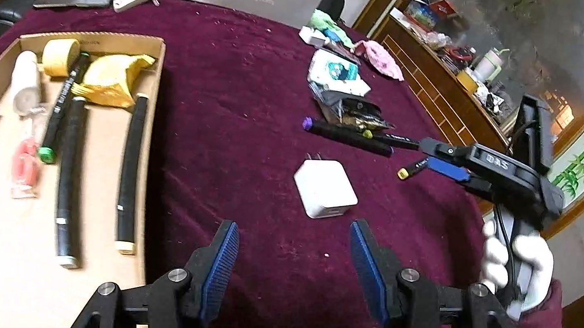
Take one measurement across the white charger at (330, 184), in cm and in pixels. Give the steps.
Actual size ≈ 5.0 cm
Edge pixels: (299, 195), (348, 178)
Size in pixels = √((348 - 299)² + (195 - 178)²) = 52 px
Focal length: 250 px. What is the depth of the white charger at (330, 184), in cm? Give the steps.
Depth = focal length × actual size / size in pixels = 250 × 5.0 / 52 = 24.0 cm
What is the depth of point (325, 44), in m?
0.497
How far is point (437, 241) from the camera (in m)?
0.290
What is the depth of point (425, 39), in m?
1.108
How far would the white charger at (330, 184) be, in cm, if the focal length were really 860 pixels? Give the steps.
Depth = focal length × actual size / size in pixels = 860 × 5.0 / 52 = 82.7 cm
